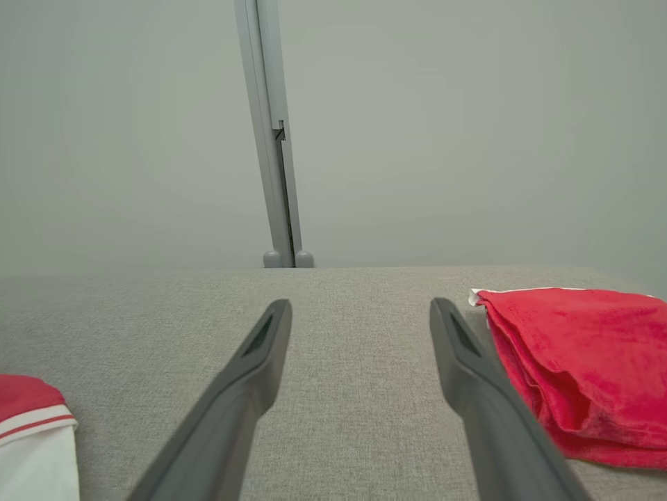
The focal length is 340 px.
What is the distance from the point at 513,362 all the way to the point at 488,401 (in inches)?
6.96

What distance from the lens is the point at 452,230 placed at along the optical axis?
2.402 feet

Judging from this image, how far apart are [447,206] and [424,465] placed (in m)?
0.603

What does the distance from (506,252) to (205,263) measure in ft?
2.226

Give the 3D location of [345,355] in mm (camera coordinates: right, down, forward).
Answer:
(9, 84, 267)

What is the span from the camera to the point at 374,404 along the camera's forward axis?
0.221 metres

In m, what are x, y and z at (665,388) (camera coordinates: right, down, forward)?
(0.210, 0.086, 0.192)

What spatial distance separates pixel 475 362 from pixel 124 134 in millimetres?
820

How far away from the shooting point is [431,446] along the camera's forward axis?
191 millimetres

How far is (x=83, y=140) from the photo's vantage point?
72.8 cm

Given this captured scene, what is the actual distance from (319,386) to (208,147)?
24.05 inches

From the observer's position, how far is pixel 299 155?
704 millimetres

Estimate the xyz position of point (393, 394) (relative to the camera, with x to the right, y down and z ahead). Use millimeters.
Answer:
(41, 100, 229)

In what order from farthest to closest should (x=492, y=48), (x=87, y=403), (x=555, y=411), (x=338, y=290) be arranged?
(x=492, y=48) > (x=338, y=290) > (x=87, y=403) > (x=555, y=411)

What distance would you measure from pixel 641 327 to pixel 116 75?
86.0 centimetres

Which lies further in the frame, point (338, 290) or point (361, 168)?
point (361, 168)

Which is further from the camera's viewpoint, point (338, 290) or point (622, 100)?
point (622, 100)

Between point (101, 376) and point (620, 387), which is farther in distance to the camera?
point (101, 376)

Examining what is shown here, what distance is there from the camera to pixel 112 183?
2.483 ft

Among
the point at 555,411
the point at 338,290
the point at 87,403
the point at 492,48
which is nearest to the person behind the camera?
the point at 555,411

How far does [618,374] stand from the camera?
19.9 cm

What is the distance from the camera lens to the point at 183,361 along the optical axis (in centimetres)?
27.5

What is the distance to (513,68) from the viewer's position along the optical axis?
610mm
